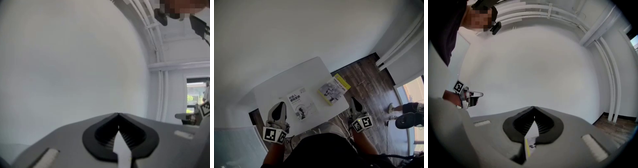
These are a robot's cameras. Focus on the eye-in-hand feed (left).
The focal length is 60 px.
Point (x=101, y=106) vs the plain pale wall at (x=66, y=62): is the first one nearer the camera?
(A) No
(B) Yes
A

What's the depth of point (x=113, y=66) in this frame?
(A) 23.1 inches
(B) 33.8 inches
A

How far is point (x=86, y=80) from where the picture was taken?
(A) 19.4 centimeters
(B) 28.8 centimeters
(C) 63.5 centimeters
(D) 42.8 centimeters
D

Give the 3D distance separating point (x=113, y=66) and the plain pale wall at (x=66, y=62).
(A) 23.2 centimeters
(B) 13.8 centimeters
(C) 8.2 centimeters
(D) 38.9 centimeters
D

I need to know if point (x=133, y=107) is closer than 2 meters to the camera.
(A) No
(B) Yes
B

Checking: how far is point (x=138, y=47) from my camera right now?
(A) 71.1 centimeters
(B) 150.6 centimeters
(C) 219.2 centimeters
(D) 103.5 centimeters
D

